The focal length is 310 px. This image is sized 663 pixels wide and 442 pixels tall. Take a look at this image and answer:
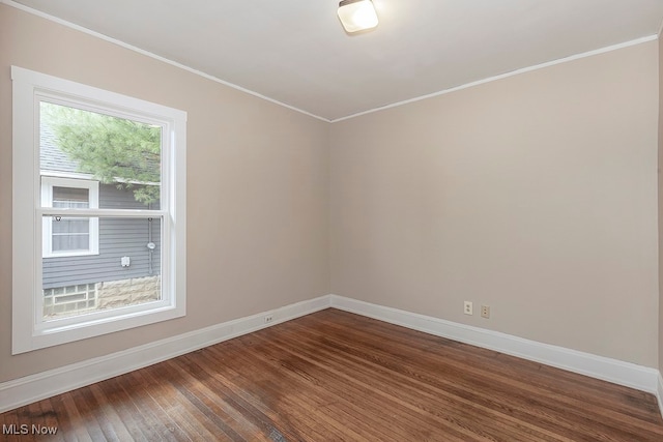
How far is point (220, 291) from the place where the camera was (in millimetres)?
3176

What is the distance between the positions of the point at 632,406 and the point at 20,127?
14.7ft

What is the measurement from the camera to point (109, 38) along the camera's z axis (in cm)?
241

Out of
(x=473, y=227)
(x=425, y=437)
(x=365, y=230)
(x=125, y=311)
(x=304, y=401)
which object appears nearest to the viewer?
(x=425, y=437)

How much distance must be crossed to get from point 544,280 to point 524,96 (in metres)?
1.64

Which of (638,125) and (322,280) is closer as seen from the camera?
(638,125)

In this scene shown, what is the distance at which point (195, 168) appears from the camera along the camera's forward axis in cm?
296

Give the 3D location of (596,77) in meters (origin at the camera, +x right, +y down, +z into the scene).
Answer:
(2.12, -1.15, 2.52)

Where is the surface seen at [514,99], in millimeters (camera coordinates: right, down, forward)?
(1679, -1113, 2891)

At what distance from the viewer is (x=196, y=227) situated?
2.98 m

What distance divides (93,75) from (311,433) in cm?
293

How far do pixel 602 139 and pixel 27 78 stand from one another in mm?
4188

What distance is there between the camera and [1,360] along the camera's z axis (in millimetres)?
2000

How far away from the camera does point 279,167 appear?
3.75 m

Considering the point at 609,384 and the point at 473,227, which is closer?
the point at 609,384

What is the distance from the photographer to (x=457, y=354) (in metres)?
2.91

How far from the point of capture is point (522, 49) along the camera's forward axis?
2510 mm

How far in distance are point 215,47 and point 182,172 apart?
1098mm

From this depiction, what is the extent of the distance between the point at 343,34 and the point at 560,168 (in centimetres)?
210

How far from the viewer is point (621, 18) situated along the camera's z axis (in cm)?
210

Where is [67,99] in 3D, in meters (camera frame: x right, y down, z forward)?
(-1.93, -0.89, 2.31)

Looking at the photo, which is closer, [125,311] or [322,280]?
[125,311]

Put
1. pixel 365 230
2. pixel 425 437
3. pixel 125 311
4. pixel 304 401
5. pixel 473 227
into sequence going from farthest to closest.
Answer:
pixel 365 230 > pixel 473 227 > pixel 125 311 > pixel 304 401 > pixel 425 437
